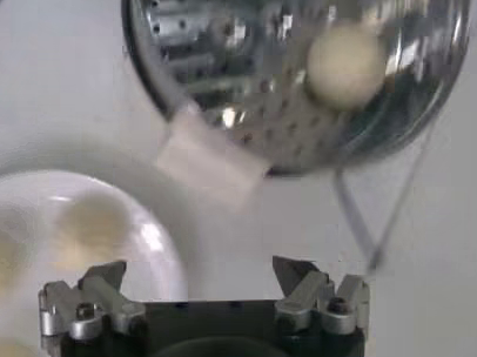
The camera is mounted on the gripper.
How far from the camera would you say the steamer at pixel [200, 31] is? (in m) 0.35 metres
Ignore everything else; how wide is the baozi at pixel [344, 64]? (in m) 0.07 metres
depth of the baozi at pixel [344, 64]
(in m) 0.34 metres
